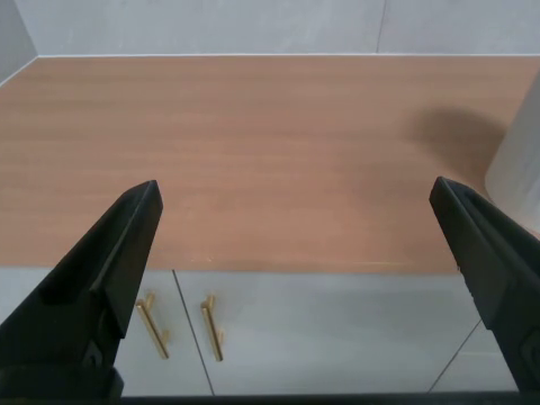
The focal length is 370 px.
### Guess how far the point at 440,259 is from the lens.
approximately 39.5 cm

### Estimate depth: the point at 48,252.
approximately 40.6 cm

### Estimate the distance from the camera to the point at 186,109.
approximately 65.6 cm

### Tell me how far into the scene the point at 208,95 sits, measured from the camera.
approximately 70.0 cm

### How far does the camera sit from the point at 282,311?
approximately 47.9 cm

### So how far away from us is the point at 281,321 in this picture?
approximately 50.0 cm

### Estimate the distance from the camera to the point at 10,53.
approximately 77.1 cm

